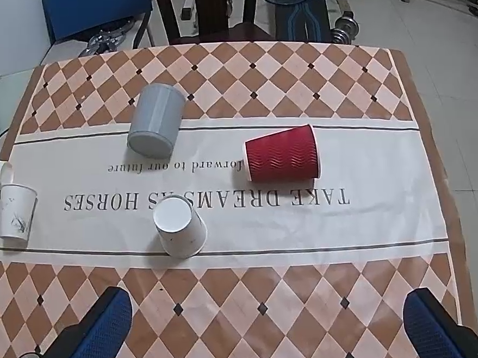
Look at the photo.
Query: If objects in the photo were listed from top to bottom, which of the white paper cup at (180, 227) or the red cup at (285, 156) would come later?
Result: the white paper cup
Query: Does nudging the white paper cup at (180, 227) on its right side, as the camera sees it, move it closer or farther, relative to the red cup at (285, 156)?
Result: farther
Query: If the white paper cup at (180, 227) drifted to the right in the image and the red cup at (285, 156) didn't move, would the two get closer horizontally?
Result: yes
